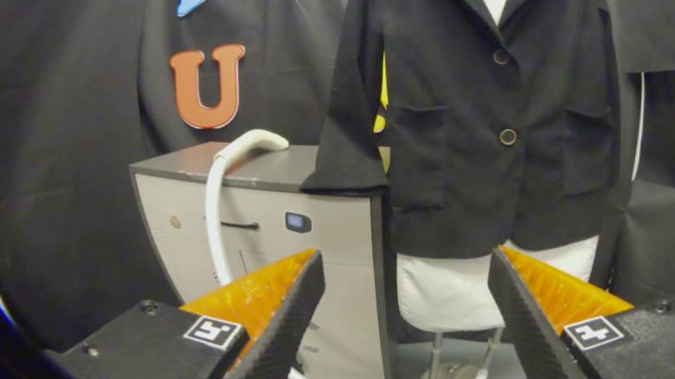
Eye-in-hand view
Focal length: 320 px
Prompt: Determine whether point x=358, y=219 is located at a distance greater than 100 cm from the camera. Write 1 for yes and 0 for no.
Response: 0

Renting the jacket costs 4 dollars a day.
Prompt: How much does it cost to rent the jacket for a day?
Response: 4 dollars

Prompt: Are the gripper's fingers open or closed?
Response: They are open, with a gap between them.

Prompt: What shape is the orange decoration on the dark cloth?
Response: The letter U

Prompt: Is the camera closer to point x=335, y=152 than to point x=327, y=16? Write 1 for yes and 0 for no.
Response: 1

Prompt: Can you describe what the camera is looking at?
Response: A dark jacket hangs in front of a white seat with metal legs, next to a low cabinet with a curved white handle-like object on it. Dark cloth covers the background, with a few colourful cut-out shapes on it. The two orange and black fingers of a gripper reach in from the bottom.

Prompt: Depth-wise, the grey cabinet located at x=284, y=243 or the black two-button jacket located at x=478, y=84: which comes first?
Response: The black two-button jacket, it seems.

